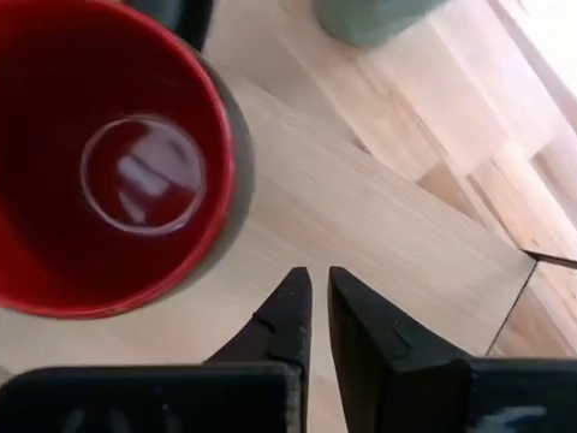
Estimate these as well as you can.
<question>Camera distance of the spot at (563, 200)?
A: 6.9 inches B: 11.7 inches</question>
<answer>B</answer>
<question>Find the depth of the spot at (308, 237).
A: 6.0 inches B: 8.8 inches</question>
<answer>B</answer>
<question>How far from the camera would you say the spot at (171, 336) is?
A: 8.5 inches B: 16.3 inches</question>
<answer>A</answer>
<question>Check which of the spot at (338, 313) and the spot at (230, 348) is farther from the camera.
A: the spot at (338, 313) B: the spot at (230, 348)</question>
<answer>A</answer>
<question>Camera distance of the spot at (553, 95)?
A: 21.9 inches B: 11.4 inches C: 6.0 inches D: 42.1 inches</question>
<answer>B</answer>
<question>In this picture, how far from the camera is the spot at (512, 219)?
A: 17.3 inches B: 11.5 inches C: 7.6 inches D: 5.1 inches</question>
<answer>B</answer>
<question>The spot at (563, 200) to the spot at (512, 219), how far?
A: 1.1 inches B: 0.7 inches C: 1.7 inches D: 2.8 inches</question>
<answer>C</answer>
